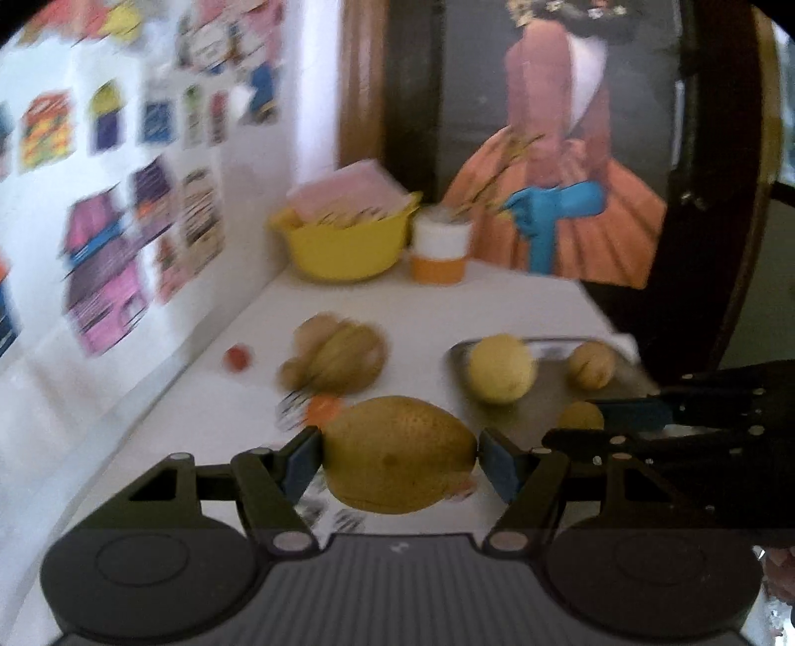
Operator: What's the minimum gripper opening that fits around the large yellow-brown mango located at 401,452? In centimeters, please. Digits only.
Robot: 6.2
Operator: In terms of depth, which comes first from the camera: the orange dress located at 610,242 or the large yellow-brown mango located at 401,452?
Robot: large yellow-brown mango
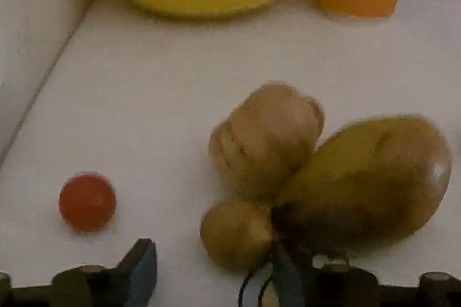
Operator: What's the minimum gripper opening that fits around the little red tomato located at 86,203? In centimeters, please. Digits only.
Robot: 2.5
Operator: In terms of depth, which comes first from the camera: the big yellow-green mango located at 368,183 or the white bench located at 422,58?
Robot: big yellow-green mango
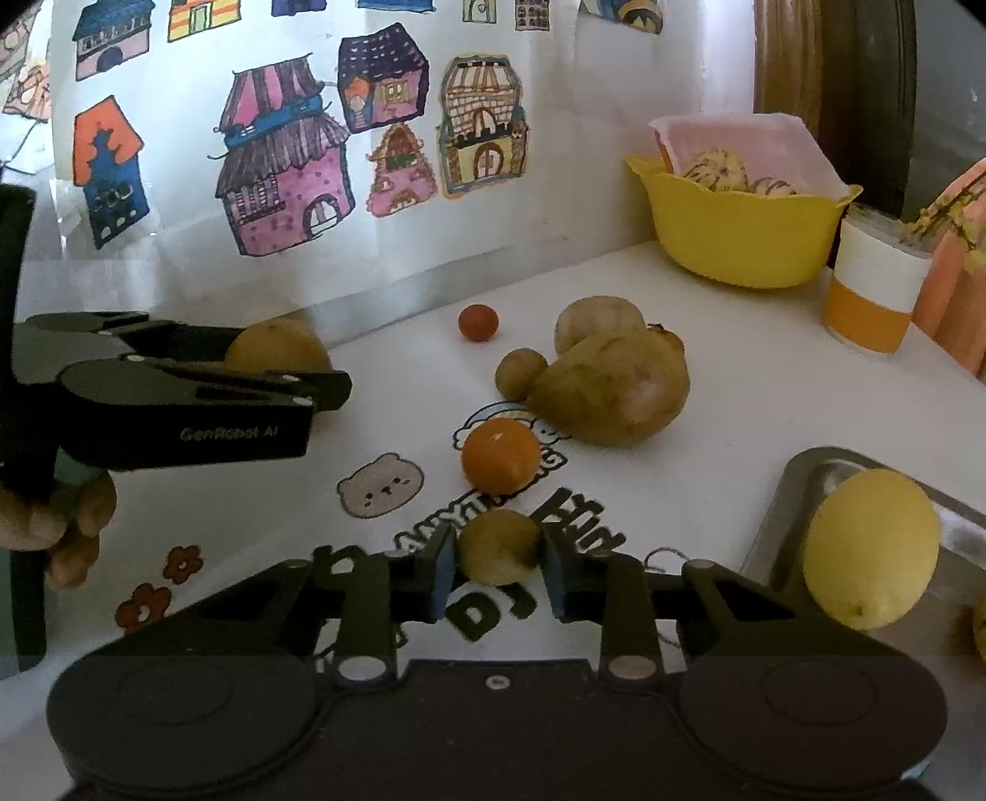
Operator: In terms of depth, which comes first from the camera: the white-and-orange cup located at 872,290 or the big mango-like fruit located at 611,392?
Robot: big mango-like fruit
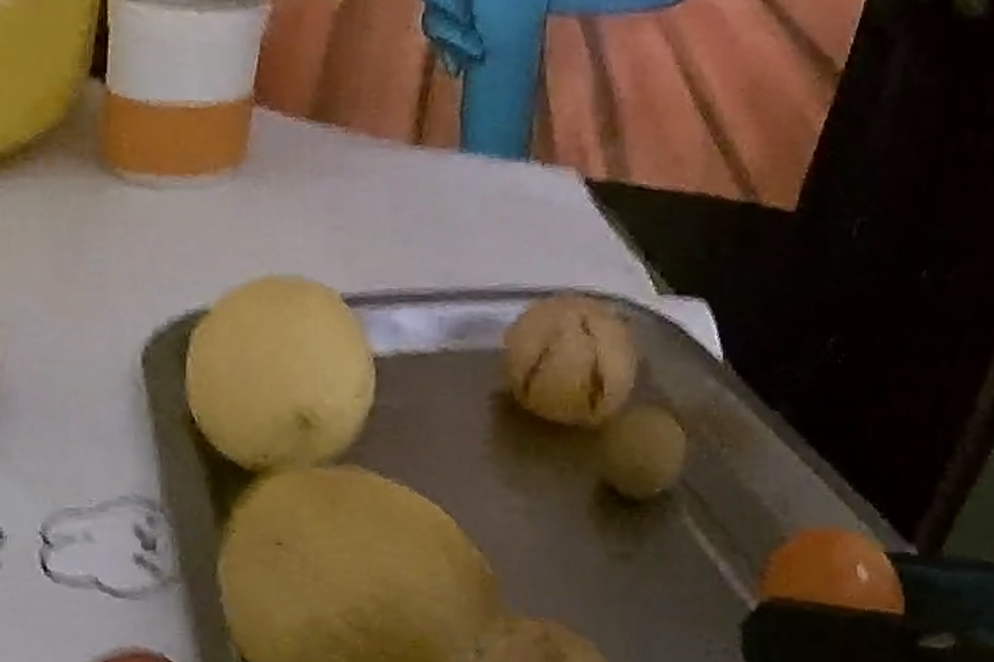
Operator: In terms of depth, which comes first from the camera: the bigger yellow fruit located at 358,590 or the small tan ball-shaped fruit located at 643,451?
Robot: bigger yellow fruit
